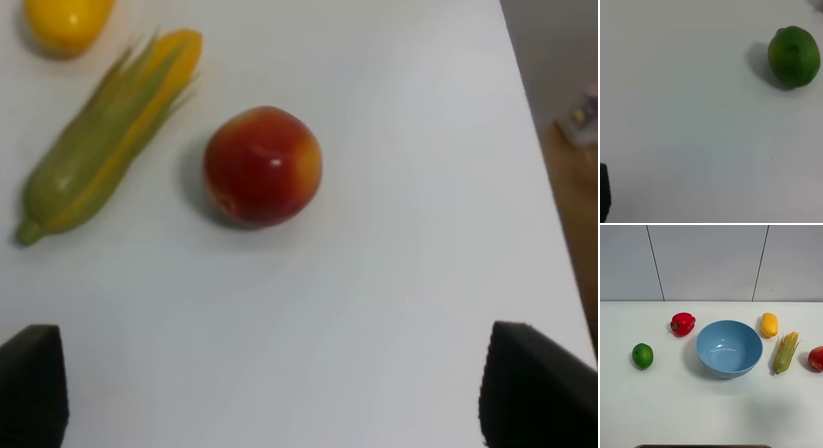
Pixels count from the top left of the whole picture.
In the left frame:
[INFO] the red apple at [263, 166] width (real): 78mm
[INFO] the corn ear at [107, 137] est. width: 47mm
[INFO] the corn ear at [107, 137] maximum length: 193mm
